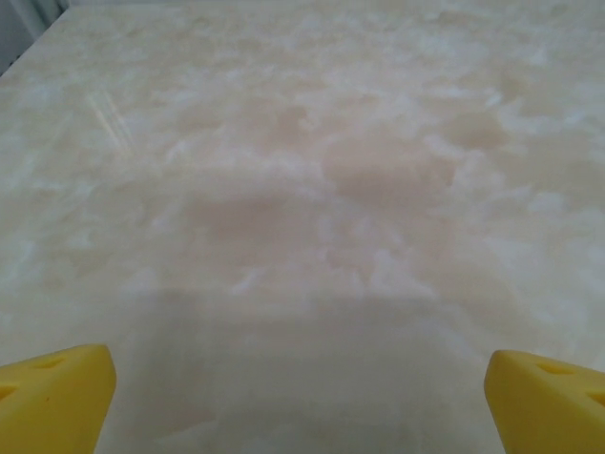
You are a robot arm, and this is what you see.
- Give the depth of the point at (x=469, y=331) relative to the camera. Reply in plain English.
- Along the camera's viewing axis, the point at (x=469, y=331) is 15.1 cm out.
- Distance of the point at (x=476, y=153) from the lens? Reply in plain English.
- Seen from the camera, the point at (x=476, y=153) lies at a depth of 21.3 cm.
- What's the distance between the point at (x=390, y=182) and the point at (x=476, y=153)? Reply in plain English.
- The actual distance between the point at (x=390, y=182) and the point at (x=476, y=153) is close to 5.5 cm.
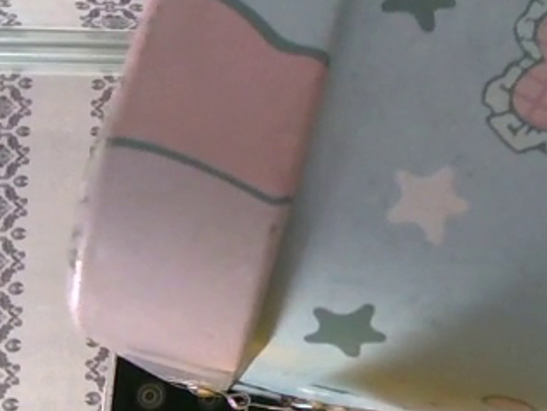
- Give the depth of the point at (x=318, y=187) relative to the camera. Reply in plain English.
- Along the camera's viewing axis, the point at (x=318, y=187) is 6.7 cm out.
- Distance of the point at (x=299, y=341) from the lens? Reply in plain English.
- Seen from the camera, the point at (x=299, y=341) lies at a depth of 7.2 cm.
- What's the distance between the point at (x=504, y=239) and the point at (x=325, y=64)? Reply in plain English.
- The actual distance between the point at (x=504, y=239) and the point at (x=325, y=64) is close to 2.5 cm.
